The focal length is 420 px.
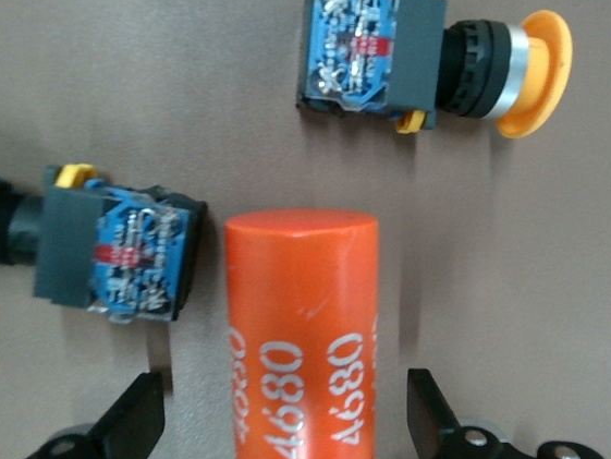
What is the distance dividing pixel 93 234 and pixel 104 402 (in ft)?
0.228

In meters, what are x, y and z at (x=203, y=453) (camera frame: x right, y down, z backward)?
(-0.038, 0.083, -0.158)

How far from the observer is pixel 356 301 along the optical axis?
0.380 feet

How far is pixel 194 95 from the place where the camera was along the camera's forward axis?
5.41 inches

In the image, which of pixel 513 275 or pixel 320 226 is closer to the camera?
pixel 320 226

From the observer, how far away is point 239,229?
11.5 cm

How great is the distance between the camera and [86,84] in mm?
132

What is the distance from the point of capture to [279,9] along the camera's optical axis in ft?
0.449

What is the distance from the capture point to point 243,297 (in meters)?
0.117

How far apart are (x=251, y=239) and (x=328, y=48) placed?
5.7 cm

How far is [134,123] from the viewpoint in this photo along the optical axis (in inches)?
5.37

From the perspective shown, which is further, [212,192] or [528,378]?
[528,378]

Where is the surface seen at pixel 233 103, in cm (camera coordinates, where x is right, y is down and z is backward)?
(-2.4, -4.2, -14.0)

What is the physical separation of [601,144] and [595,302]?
6.4 centimetres

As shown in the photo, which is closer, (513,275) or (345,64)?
(345,64)

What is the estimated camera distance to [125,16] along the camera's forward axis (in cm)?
13.1

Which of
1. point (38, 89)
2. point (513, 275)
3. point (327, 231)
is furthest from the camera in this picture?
point (513, 275)

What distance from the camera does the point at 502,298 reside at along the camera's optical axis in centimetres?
16.5

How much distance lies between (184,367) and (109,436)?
0.038 m

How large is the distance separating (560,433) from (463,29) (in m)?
0.169

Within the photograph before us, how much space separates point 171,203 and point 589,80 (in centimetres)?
15.8

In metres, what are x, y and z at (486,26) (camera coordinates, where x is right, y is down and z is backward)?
(0.054, -0.060, -0.122)

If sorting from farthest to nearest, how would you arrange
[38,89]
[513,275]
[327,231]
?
[513,275]
[38,89]
[327,231]
